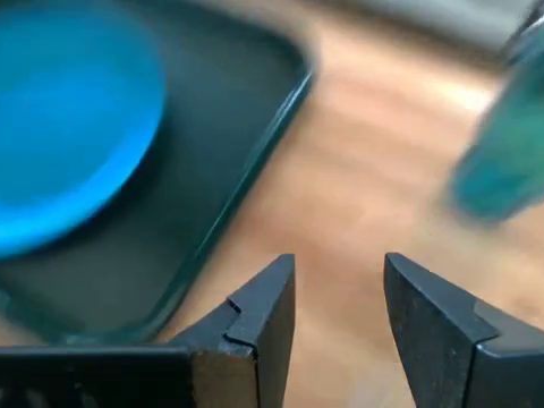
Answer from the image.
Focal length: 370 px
Q1. Tell me which way, left or right, the TCP should go for the tray at [92, 290].
A1. Left

Q2. I'm the arm. In my wrist camera, how far is the tray at [92, 290] above or below where I'm pointing in mm?
A2. Down 111 millimetres

Q3. How far ahead along the tool axis is the tray at [92, 290] from the TCP in mm?
A3. Around 155 millimetres

